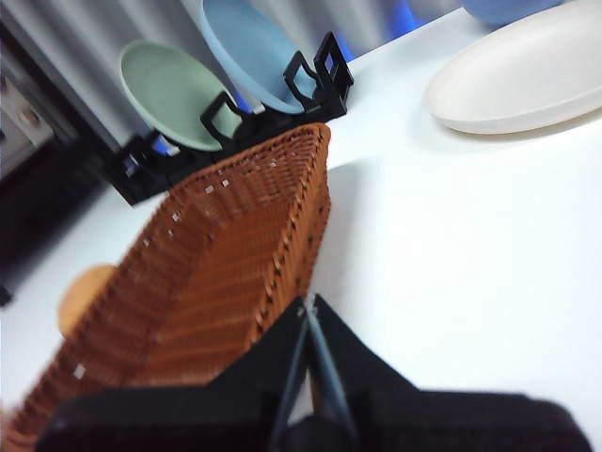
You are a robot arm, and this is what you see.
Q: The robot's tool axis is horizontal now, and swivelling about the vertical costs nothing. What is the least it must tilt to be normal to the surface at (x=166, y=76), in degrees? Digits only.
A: 12
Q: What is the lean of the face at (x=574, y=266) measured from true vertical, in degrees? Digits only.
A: 90
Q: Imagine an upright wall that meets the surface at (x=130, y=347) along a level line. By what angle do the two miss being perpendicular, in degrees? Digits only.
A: 79
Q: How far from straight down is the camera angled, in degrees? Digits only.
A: 60
